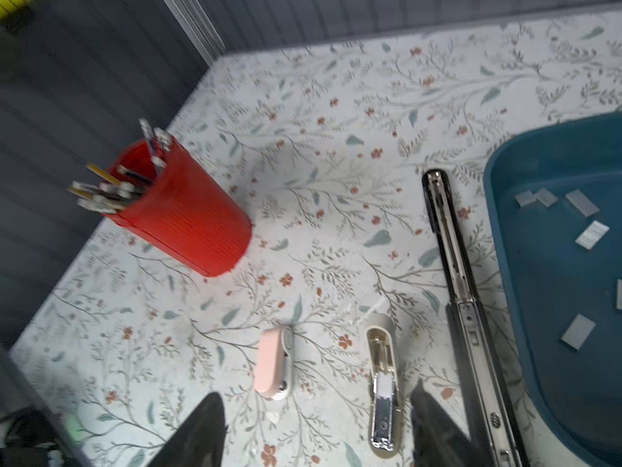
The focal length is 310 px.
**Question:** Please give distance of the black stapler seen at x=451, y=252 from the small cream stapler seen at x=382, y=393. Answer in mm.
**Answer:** About 136 millimetres.

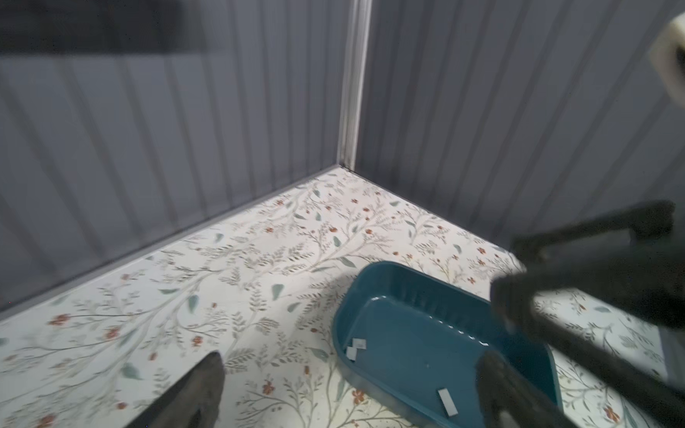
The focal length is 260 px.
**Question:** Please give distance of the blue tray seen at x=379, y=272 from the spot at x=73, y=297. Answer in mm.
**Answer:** About 432 millimetres.

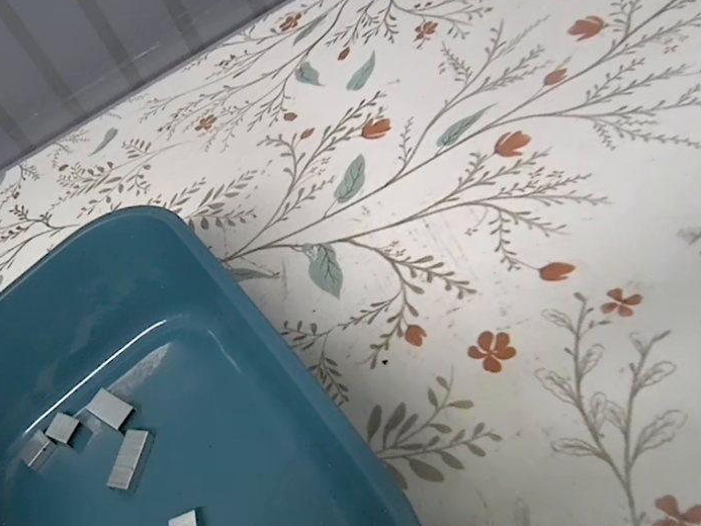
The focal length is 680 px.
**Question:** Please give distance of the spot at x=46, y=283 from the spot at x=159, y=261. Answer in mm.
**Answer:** About 55 millimetres.

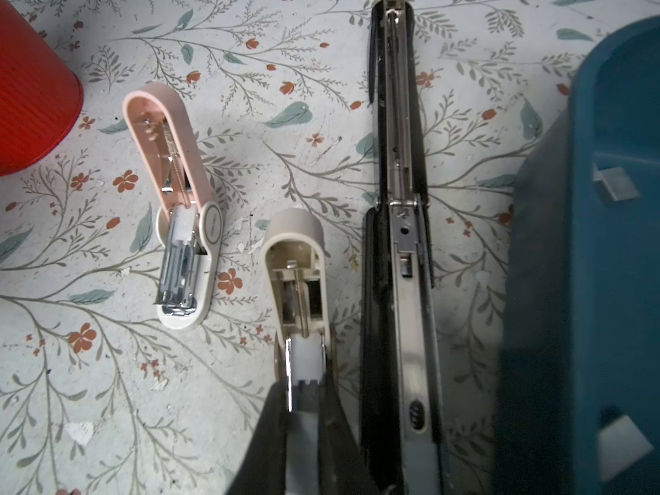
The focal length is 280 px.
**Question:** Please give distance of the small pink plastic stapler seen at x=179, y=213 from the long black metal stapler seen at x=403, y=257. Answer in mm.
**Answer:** About 117 millimetres.

